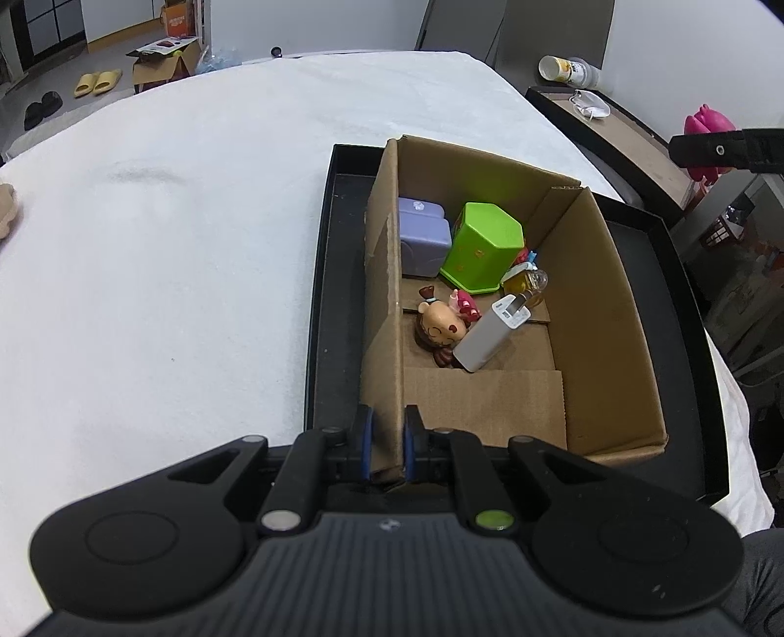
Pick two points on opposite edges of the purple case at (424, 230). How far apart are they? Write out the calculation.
Actual size ≈ 5.6 cm
Edge pixels: (424, 201), (426, 278)
Apparent size = sqrt((426 - 424)^2 + (278 - 201)^2) = 77 px
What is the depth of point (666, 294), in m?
0.351
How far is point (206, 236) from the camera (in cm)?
26.9
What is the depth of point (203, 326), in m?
0.234
